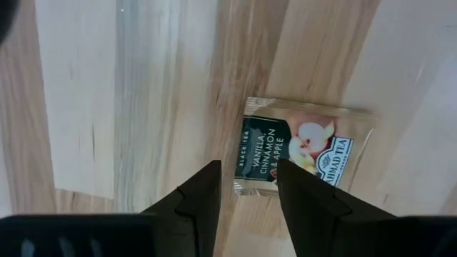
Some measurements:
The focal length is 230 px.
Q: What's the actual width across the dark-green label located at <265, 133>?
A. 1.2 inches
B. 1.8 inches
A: A.
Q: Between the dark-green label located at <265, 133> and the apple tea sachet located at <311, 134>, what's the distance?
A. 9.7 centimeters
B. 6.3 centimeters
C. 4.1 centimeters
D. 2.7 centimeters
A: D.
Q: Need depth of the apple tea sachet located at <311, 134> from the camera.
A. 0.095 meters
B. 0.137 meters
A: B.
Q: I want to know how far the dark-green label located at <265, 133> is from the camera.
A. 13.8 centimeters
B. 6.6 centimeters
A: A.
